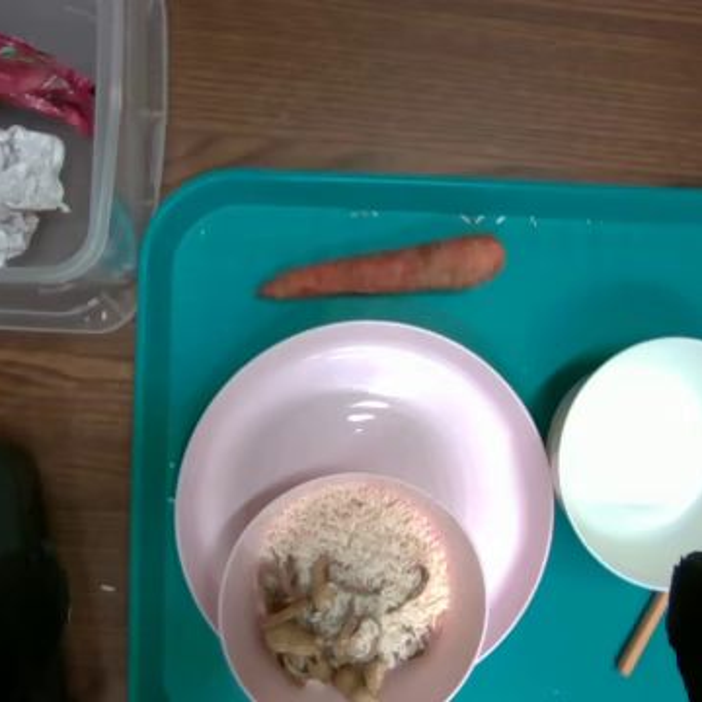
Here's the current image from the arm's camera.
A gripper heading camera-right to come level with the carrot halts here. Which error is this, overshot or stopped short?
=> Stopped short
Would a leftward sideways sweep of the gripper, in the camera's view, be the direction that could clip the carrot?
=> No
